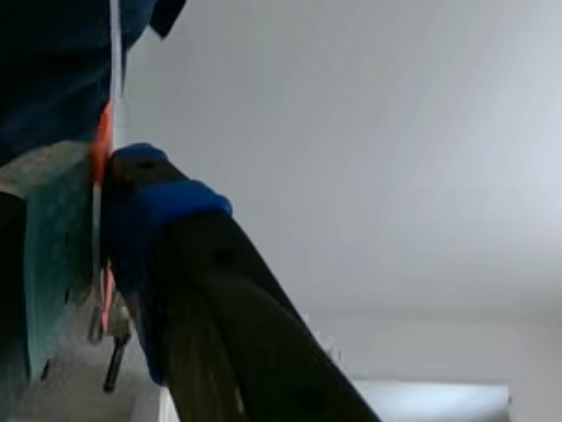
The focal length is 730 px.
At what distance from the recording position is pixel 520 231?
194.4 centimetres

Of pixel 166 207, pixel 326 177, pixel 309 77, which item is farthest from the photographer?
pixel 326 177

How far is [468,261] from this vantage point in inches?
82.80

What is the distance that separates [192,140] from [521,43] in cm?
69.3

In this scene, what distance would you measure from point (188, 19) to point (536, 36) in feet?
2.019

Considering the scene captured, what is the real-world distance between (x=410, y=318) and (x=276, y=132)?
43.89 inches

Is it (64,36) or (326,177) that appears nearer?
(64,36)

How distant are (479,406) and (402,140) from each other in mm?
1219

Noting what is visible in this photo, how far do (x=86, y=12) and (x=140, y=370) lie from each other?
2089 millimetres

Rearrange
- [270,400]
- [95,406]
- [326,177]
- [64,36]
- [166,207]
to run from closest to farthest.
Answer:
[270,400]
[166,207]
[64,36]
[326,177]
[95,406]

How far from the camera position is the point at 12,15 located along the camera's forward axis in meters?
0.494

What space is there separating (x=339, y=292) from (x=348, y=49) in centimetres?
110.0

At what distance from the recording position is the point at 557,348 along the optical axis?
2.469 metres

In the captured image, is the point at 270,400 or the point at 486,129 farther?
the point at 486,129

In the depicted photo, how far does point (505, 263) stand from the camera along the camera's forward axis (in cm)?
210.7

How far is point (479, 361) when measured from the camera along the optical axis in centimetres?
246.4

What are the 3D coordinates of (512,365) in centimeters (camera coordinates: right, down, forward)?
(71.5, 48.0, 245.5)

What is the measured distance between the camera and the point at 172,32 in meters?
1.321

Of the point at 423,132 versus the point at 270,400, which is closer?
the point at 270,400

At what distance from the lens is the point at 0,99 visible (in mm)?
547

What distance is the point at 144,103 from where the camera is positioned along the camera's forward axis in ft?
4.918

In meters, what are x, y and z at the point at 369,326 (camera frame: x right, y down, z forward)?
(0.282, 0.377, 2.514)

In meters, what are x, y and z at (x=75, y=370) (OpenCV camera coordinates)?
(-0.704, 0.548, 2.465)
